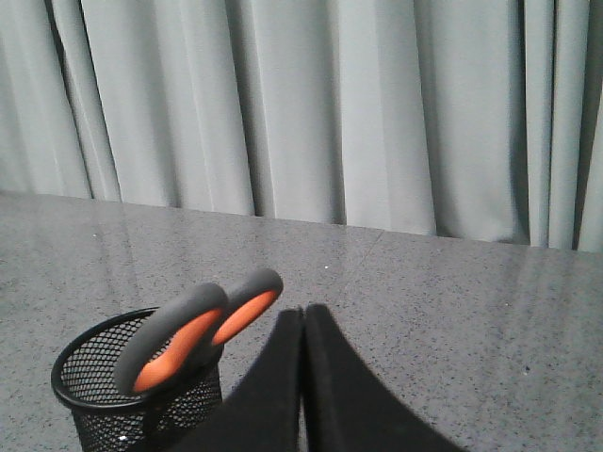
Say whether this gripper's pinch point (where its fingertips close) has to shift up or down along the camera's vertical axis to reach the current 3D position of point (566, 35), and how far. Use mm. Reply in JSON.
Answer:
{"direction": "up", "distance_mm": 226}

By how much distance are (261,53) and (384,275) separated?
1.150 feet

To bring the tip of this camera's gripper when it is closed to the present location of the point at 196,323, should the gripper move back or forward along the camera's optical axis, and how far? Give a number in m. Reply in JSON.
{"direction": "forward", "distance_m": 0.060}

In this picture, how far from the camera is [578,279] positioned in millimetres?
499

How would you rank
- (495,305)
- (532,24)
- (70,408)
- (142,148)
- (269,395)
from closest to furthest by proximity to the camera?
(269,395)
(70,408)
(495,305)
(532,24)
(142,148)

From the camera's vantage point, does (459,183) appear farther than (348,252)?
Yes

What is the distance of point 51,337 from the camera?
1.451 ft

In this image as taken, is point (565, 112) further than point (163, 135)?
No

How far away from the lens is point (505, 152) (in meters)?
0.60

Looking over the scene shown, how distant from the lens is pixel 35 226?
750mm

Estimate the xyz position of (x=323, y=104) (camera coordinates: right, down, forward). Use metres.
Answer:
(0.027, -0.161, 0.670)

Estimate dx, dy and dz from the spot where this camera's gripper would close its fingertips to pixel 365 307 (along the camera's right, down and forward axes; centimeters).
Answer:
(6.0, 6.0, 34.9)

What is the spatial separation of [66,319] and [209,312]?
1.216 ft

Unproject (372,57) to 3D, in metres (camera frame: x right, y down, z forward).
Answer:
(0.086, -0.202, 0.591)

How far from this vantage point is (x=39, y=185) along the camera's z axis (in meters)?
0.93

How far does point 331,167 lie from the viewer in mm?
697

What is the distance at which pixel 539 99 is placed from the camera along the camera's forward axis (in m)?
0.53

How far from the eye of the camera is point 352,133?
2.120ft

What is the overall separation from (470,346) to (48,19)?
31.98 inches

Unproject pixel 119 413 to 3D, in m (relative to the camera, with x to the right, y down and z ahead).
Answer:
(-0.084, 0.090, 0.211)

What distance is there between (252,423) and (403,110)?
0.58m

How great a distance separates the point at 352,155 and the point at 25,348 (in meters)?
0.45

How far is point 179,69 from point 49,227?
0.33 m

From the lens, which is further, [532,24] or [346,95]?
[346,95]

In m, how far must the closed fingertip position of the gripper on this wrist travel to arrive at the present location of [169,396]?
0.13

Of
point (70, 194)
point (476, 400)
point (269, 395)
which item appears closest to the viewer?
point (269, 395)

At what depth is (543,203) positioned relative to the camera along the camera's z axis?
1.905ft
